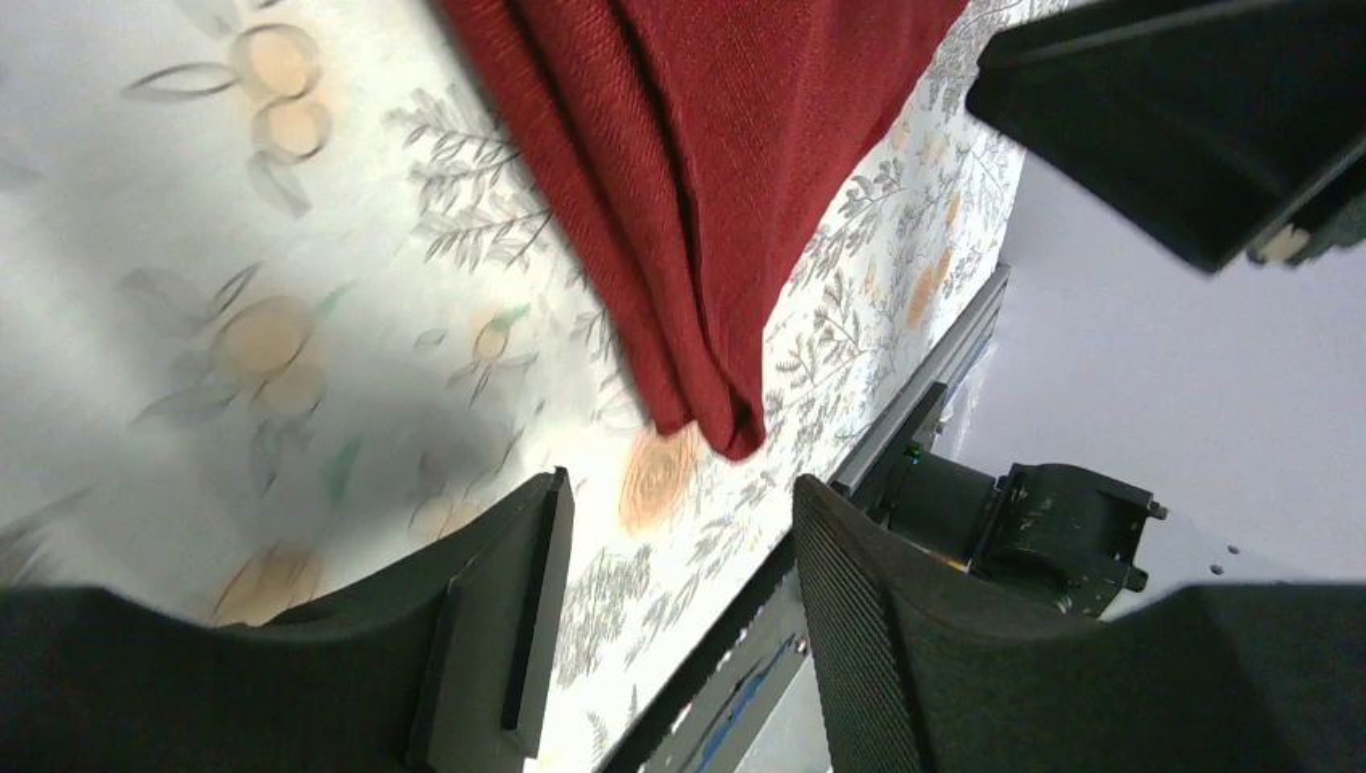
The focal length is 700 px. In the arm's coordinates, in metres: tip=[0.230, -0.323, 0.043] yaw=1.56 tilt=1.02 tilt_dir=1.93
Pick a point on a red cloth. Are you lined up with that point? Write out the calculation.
Red cloth: at (699, 111)
Where the gripper would land if lowered straight down: (565, 433)
Offset right in the picture ≈ 0.045 m
Offset up in the picture ≈ 0.066 m
Picture right, in the arm's axes = (cos(yaw), sin(yaw)) = (cos(1.56), sin(1.56)) = (0.011, 1.000)
Picture up, in the arm's axes = (-sin(yaw), cos(yaw)) = (-1.000, 0.011)
Move = offset right × picture right + offset up × picture up = 0.045 × (0.011, 1.000) + 0.066 × (-1.000, 0.011) = (-0.066, 0.046) m
New position = tip + move = (0.230, -0.323) + (-0.066, 0.046) = (0.164, -0.277) m
Distance to move = √((-0.066)² + 0.046²) = 0.080 m
Lined up (within 0.02 m)? 0.080 ≥ 0.02, so no
